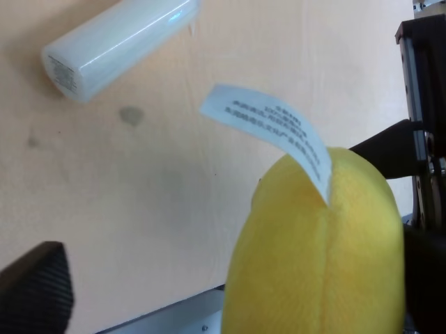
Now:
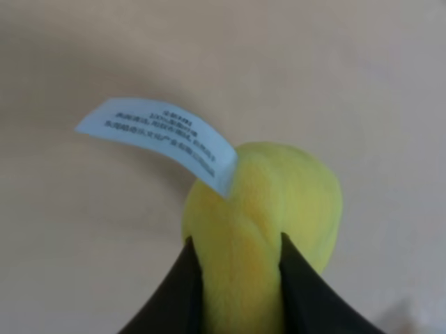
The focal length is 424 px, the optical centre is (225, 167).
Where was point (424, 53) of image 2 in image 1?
out of view
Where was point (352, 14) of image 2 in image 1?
out of view
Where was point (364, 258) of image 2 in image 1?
out of view
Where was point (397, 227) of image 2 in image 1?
out of view
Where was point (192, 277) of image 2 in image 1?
on the gripper
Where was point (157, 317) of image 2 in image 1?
on the gripper
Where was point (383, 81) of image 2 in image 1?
out of view
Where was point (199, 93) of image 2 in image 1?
out of view
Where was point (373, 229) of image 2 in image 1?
out of view
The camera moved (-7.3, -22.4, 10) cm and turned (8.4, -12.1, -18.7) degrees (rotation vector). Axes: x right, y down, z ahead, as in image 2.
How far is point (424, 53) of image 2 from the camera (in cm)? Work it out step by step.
Same point in image 1: out of view, so can't triangulate
Depth ≈ 33.3 cm
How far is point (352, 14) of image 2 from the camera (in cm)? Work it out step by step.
Same point in image 1: out of view, so can't triangulate
Depth ≈ 29.5 cm
